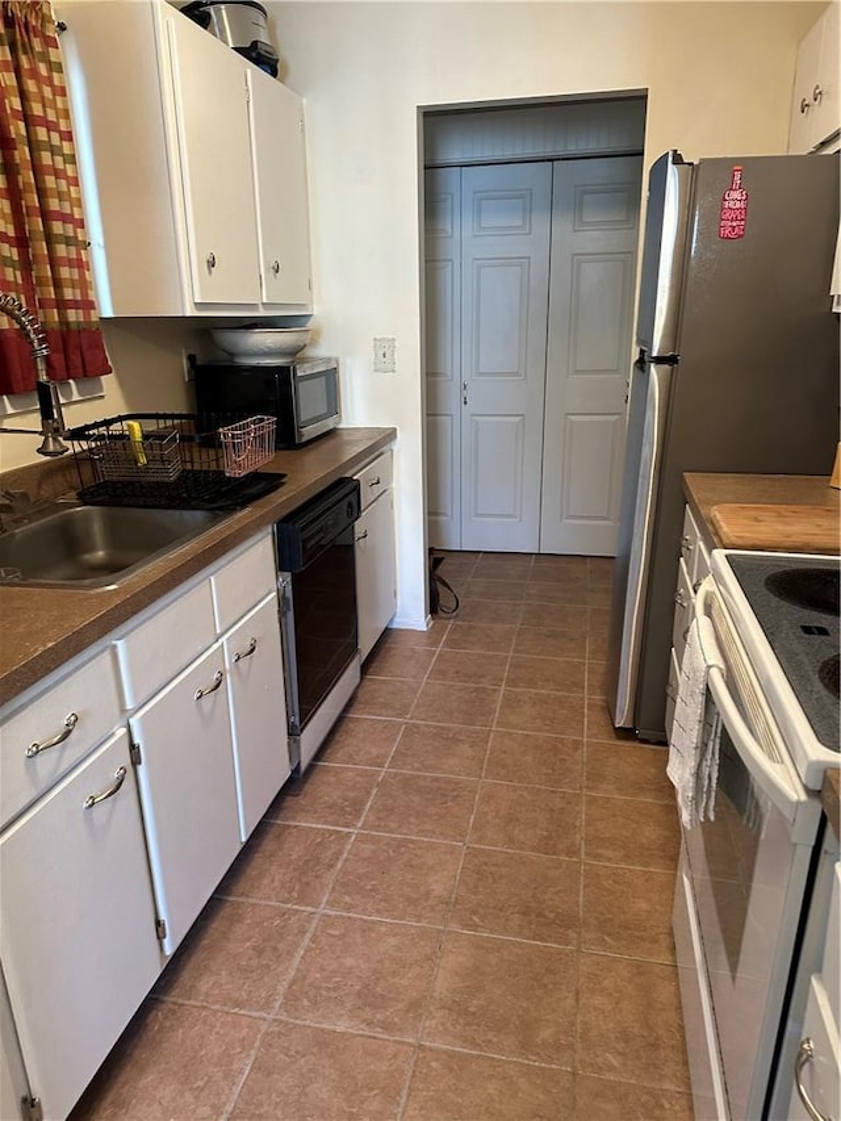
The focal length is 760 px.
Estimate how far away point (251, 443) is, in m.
2.262
